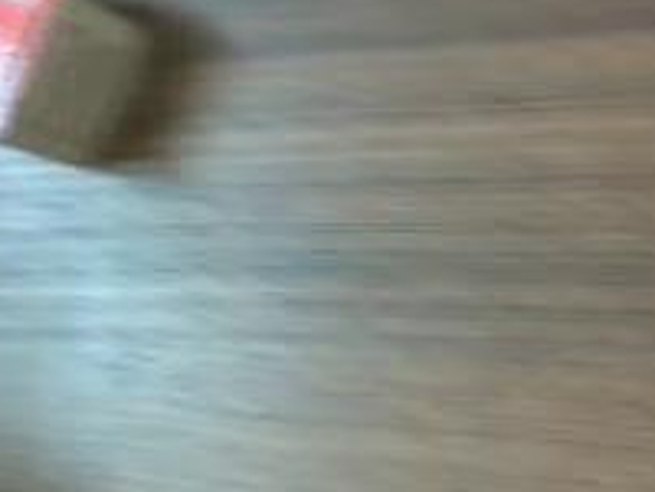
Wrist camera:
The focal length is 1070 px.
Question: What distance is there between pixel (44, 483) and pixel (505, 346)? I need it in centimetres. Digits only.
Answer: 9.6

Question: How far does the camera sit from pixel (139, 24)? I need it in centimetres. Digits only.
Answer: 21.1

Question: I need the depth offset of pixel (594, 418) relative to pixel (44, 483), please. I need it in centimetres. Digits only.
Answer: -3.6

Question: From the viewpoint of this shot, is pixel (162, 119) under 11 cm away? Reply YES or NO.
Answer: NO

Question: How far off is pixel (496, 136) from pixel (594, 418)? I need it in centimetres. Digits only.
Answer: 4.9

